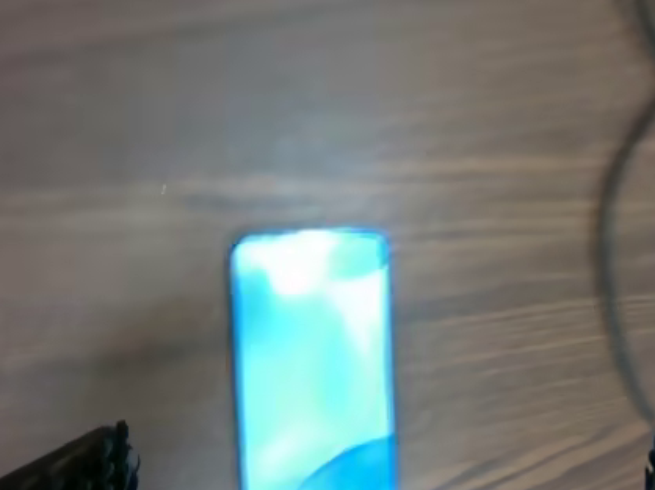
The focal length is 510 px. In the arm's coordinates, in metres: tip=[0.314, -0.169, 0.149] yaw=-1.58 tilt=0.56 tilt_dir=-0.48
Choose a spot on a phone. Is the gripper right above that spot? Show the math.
Phone: pixel (315, 387)
Going straight down, the gripper lands at: (288, 357)
Error right in the image ~ 0.014 m
Error up in the image ~ -0.015 m
Image right, in the arm's axes = (cos(yaw), sin(yaw)) = (cos(-1.58), sin(-1.58)) = (-0.009, -1.000)
Image up, in the arm's axes = (-sin(yaw), cos(yaw)) = (1.000, -0.009)
Move = error right * image right + error up * image up = 0.014 * (-0.009, -1.000) + (-0.015) * (1.000, -0.009) = (-0.015, -0.014) m
Goal = tip + move = (0.314, -0.169) + (-0.015, -0.014) = (0.299, -0.183) m
Distance to move = sqrt((-0.015)**2 + (-0.014)**2) = 0.021 m
Lined up (within 0.02 m)? 0.021 >= 0.02, so no
